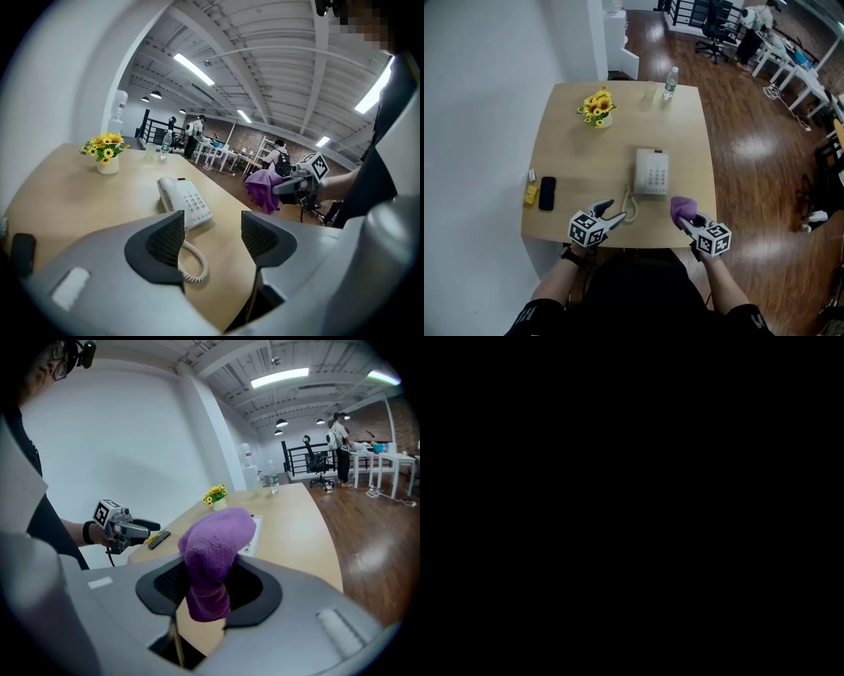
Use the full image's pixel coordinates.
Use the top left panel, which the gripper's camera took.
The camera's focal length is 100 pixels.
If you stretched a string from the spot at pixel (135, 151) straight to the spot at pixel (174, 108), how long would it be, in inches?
~235.9 in
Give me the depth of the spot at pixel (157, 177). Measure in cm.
Approximately 47.7 cm.
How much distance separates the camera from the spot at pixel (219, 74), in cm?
Somewhere near 238.0 cm.
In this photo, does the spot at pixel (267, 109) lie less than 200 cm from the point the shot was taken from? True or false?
False.
